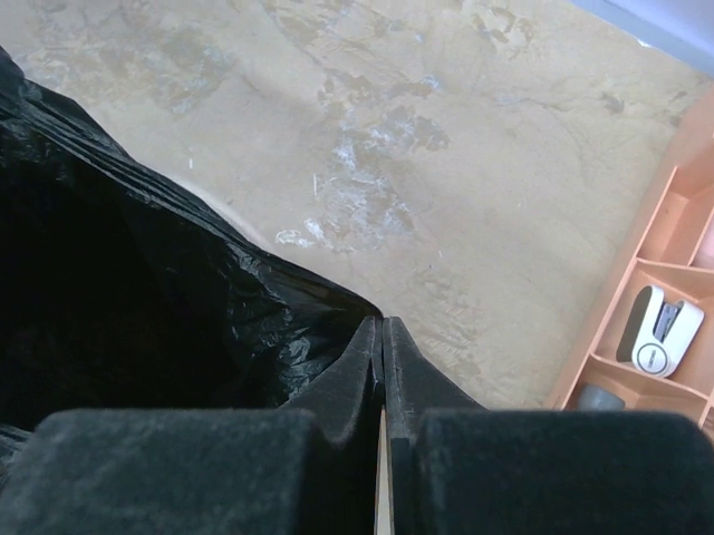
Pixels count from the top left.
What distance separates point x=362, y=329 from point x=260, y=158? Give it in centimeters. About 33.6 cm
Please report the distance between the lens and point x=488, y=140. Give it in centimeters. About 41.6 cm
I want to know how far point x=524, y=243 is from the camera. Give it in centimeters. About 39.3 cm
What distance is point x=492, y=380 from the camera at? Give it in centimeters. About 37.2 cm
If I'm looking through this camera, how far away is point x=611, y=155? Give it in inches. About 15.8 in
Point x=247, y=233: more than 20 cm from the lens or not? Yes
